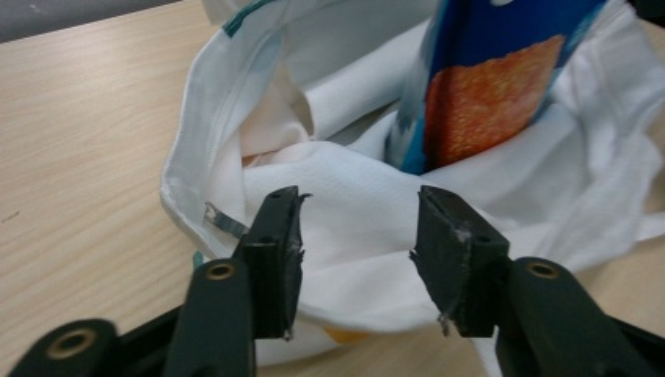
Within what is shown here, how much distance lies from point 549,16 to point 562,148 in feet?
0.30

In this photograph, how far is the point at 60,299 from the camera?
171mm

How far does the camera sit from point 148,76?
10.93 inches

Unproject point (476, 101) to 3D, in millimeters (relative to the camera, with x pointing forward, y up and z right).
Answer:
(146, 38, 62)

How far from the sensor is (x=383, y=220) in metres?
0.16

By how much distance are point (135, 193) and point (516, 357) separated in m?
0.22

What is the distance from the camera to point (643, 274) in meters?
0.20

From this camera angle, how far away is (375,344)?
0.17 meters

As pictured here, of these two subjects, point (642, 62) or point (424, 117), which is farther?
point (642, 62)

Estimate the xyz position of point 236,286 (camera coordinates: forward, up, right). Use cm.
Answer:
(6.4, -1.8, -1.8)

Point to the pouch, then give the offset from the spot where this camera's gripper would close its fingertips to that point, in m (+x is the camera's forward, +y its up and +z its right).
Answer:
(504, 80), offset (0.029, 0.053, 0.063)

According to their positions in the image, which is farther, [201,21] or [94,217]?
[201,21]

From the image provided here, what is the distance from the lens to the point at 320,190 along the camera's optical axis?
160 millimetres

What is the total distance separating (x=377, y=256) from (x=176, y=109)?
0.638 feet

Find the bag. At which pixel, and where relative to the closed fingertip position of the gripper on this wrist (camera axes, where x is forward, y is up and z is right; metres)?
[237,102], offset (0.051, 0.049, -0.056)

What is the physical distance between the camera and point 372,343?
16.7 cm

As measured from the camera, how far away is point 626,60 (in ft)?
0.76

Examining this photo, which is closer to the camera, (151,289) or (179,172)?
(179,172)

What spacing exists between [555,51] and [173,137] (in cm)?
23.0
